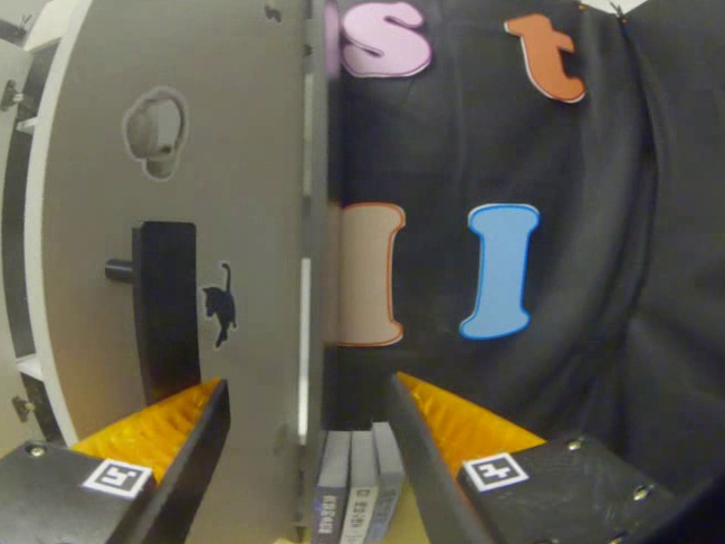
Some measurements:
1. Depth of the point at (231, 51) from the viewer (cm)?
The point at (231, 51) sits about 17.4 cm away.
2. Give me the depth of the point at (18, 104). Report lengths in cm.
About 29.3 cm.
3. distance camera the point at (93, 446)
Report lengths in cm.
Maybe 7.1 cm.
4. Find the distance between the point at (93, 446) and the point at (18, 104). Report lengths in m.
0.605 m
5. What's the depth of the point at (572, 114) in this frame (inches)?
It's 24.1 in away.
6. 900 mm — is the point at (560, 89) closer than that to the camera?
yes
